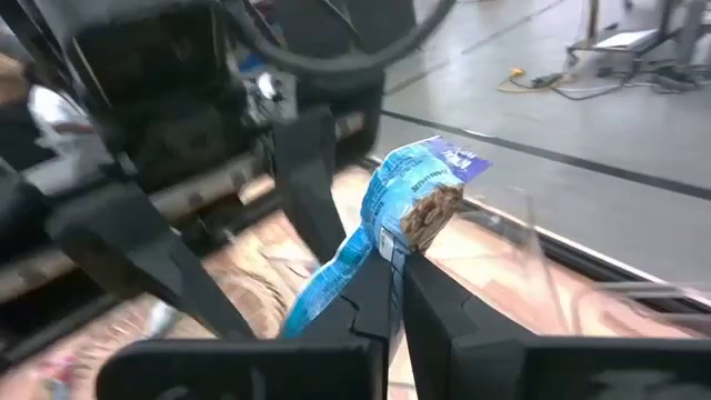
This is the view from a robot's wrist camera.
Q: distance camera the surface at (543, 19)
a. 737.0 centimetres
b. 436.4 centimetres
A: b. 436.4 centimetres
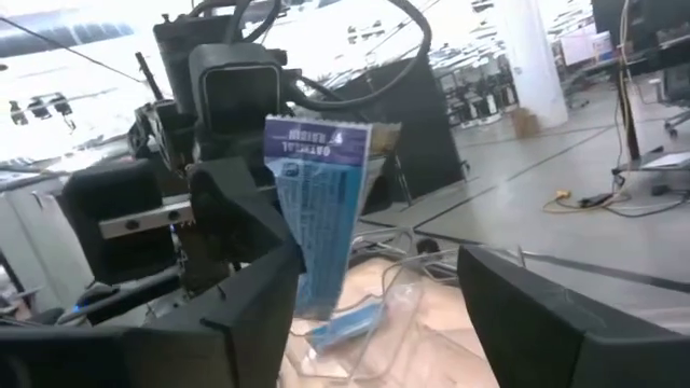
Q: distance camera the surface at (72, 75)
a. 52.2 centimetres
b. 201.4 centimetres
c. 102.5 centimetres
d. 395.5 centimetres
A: d. 395.5 centimetres
